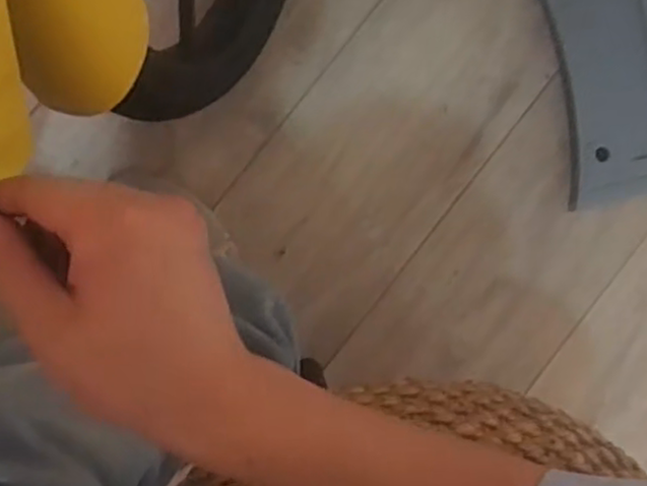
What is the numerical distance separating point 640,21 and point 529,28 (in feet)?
0.38

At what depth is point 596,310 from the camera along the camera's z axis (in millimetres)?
829

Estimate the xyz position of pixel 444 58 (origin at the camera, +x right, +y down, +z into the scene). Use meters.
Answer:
(0.133, -0.202, 0.790)

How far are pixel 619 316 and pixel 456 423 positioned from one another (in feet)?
1.38

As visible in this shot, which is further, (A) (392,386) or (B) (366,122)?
(B) (366,122)

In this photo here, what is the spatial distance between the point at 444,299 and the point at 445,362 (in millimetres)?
71

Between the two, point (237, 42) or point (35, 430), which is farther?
point (237, 42)

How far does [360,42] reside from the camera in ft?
2.54

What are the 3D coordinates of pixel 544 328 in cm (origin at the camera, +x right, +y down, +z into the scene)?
(25.4, 9.8, 82.4)

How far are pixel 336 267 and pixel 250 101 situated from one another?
7.86 inches

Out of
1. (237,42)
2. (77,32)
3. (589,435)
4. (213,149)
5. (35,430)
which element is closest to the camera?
(35,430)

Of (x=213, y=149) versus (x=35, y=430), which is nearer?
(x=35, y=430)

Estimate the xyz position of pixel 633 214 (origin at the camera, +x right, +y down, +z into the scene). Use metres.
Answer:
(0.353, -0.033, 0.812)

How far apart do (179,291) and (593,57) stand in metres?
0.64

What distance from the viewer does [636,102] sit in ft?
2.55

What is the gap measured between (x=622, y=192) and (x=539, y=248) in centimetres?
11.1

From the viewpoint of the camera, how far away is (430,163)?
798 millimetres

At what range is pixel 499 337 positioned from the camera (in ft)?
2.69

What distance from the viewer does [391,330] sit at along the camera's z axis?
2.636 ft

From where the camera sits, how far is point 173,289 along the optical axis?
0.28 m

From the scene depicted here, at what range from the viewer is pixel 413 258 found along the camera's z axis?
80.2 cm

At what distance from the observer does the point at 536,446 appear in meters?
0.50

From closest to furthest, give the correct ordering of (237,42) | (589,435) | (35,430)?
(35,430)
(589,435)
(237,42)
